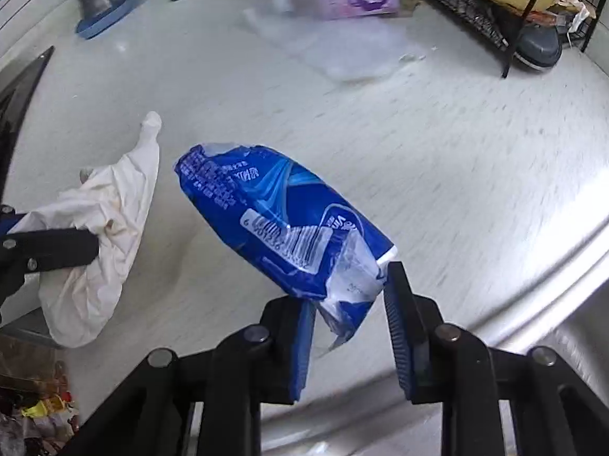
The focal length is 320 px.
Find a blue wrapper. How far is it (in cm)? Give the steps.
Position in the image: (221, 180)
Edges: (251, 263), (324, 182)
Span in the image = sqrt((324 - 251)**2 + (263 - 182)**2) = 109 px
True span ~ 3.9 cm
Distance from the camera = focal length * true span / span in the image = 320 * 3.9 / 109 = 11.4 cm
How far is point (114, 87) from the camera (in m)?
0.33
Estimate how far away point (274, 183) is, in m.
0.11
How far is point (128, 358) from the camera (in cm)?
18.0
